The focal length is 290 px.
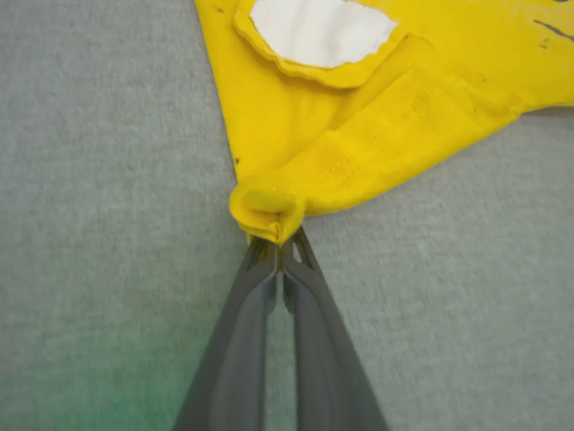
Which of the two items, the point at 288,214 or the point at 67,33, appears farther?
the point at 67,33

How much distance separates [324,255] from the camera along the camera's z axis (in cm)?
10.6

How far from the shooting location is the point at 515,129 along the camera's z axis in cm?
14.5

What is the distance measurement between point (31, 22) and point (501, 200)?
22.0 cm

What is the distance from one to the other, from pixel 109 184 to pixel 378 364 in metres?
0.111

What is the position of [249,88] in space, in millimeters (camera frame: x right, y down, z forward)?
(-16, -54, 121)

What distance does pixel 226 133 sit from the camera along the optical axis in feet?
0.373

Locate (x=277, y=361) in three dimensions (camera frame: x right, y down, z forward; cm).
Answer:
(-0.3, 4.7, 9.4)

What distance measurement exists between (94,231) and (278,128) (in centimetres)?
7.7

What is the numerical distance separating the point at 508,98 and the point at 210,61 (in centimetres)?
14.8

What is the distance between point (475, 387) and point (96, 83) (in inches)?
7.16

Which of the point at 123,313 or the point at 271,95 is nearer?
the point at 123,313

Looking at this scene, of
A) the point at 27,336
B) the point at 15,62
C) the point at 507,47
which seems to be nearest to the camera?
the point at 27,336

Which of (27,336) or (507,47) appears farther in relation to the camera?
(507,47)

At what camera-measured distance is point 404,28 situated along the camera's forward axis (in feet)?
0.487

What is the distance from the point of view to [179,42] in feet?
0.403

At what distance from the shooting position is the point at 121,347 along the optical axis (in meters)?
0.084

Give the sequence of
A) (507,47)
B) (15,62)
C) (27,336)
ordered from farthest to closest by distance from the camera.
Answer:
(507,47) → (15,62) → (27,336)

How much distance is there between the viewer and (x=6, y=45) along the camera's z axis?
0.107 metres

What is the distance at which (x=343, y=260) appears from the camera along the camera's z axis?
0.351 ft

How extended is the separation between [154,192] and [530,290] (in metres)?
0.152

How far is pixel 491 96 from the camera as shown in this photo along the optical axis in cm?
14.2

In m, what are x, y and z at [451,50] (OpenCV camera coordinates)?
(0.087, -0.087, 0.153)
